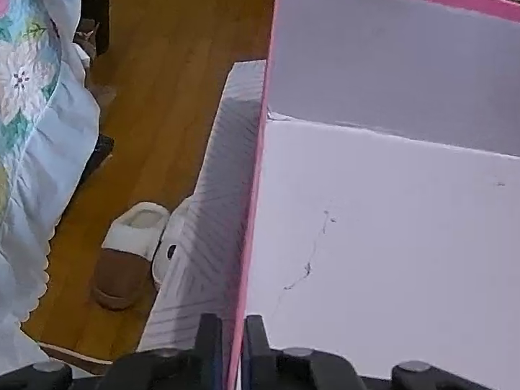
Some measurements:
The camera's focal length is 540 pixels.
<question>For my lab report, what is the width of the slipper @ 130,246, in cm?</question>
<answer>Around 11.5 centimetres, I'd say.</answer>
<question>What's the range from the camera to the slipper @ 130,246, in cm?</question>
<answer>Its depth is about 112.3 centimetres.</answer>
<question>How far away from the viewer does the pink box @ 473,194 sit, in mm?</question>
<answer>Looks like 308 millimetres.</answer>
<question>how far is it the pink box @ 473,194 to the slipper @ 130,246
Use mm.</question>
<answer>My estimate is 894 millimetres.</answer>
